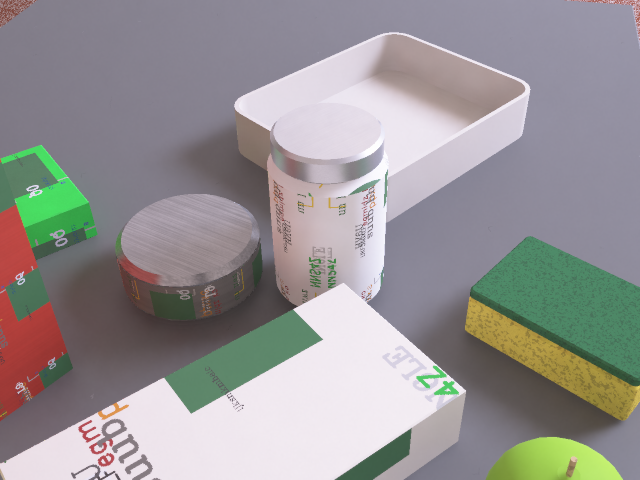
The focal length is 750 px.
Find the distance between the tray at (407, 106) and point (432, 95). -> 0.03 m
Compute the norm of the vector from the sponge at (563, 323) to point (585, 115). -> 0.28 m
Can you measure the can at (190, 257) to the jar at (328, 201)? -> 0.10 m
